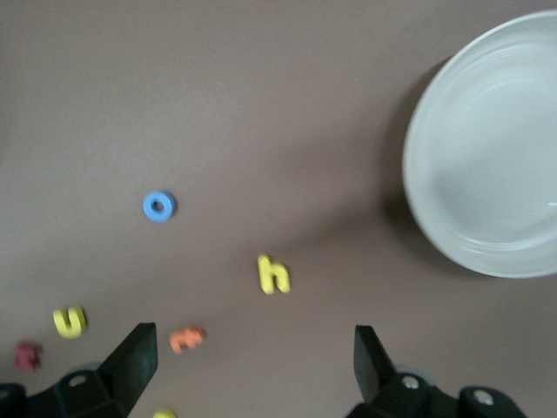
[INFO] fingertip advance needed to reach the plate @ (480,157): 0.118 meters
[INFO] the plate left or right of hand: right
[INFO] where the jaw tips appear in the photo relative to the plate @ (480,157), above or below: below
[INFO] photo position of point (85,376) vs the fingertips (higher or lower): lower
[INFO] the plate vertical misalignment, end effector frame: 0.090 meters up
